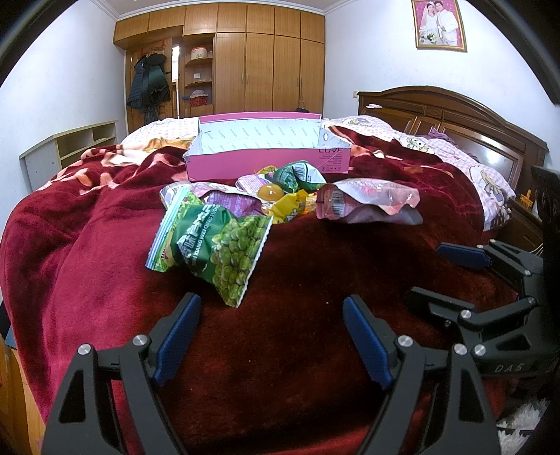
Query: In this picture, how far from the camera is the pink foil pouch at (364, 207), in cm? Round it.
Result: 12
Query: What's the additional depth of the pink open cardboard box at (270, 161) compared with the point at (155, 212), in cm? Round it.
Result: 10
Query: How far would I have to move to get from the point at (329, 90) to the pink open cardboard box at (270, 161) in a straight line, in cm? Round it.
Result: 320
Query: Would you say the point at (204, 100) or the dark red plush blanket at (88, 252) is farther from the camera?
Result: point at (204, 100)
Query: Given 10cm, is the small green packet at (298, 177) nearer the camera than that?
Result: No
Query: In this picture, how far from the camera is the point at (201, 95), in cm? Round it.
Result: 253
